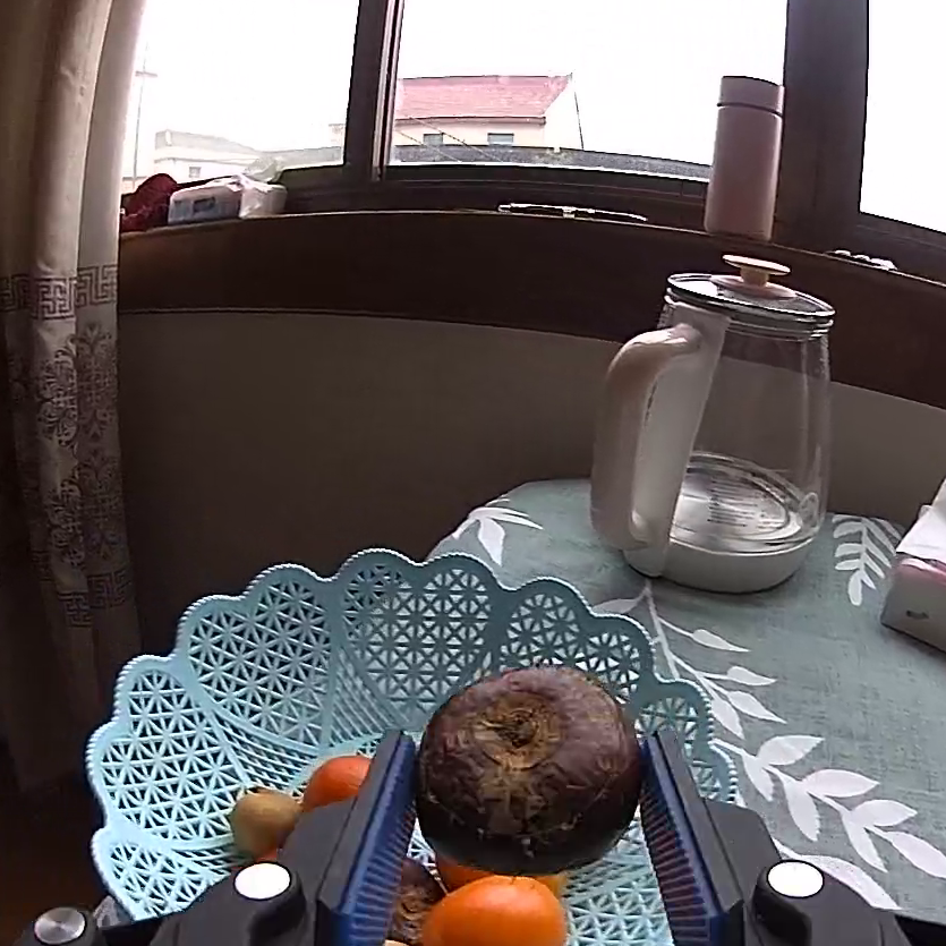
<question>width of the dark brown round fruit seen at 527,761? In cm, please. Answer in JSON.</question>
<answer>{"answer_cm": 3.8}</answer>
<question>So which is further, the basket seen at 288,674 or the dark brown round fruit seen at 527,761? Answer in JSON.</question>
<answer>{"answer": "basket"}</answer>
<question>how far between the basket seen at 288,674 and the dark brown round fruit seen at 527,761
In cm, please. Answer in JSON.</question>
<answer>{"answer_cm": 19.8}</answer>
